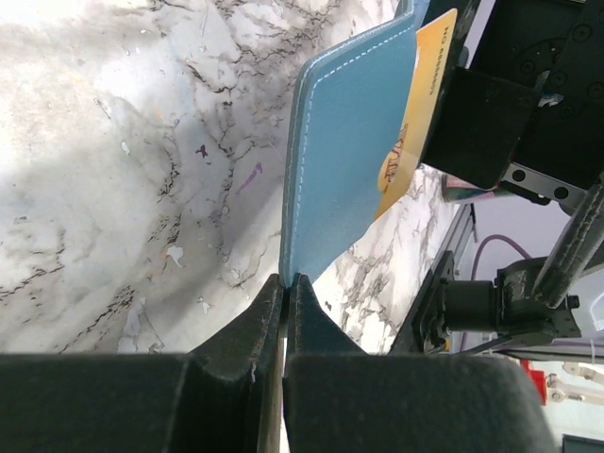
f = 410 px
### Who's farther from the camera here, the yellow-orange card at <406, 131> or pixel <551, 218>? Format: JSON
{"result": "pixel <551, 218>"}

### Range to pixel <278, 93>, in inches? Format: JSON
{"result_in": 9.2}

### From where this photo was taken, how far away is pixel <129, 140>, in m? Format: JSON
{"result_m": 0.147}

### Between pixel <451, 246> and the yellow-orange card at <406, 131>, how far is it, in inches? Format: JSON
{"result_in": 19.0}

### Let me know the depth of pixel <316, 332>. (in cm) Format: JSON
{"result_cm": 9.0}

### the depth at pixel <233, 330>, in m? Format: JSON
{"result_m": 0.091}

